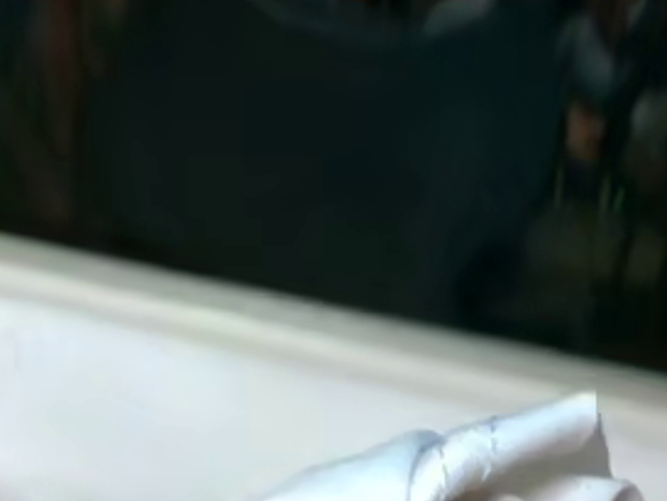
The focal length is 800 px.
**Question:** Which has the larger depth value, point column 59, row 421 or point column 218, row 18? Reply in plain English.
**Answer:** Point column 59, row 421 is further away.

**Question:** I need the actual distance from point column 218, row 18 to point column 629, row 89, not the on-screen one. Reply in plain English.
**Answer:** roughly 29.0 cm

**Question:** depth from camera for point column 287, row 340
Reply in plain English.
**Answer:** Point column 287, row 340 sits about 60.2 cm away.

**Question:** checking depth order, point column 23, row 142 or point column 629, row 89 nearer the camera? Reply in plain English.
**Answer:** Point column 629, row 89 is closer.

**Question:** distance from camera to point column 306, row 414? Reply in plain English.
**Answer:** Point column 306, row 414 sits about 61.1 cm away.

